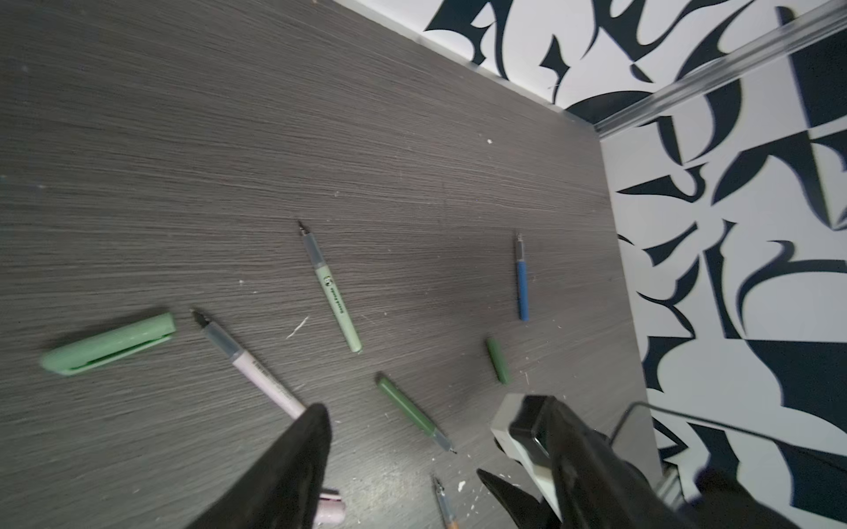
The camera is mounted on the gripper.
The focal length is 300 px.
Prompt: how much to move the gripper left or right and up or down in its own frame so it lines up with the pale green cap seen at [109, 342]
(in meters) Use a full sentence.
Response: In the gripper's own frame, pointing the fingers straight at the pale green cap seen at [109, 342] calls for a shift of 0.201 meters to the left and 0.041 meters down.

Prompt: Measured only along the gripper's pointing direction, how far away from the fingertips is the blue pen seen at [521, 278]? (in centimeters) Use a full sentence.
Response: Along where the gripper points, the separation between its tips and the blue pen seen at [521, 278] is 30.8 centimeters.

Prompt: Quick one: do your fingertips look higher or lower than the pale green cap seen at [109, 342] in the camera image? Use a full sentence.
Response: The fingertips are lower in the camera image.

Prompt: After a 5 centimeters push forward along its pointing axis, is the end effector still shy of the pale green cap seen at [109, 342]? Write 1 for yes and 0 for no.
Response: 1

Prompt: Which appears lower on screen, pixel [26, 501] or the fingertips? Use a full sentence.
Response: In the image, pixel [26, 501] appears lower than the fingertips.

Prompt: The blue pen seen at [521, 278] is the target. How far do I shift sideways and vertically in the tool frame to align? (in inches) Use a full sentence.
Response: In the end effector's frame, pointing the fingers straight at the blue pen seen at [521, 278] calls for a shift of 5.2 inches to the right and 5.4 inches down.

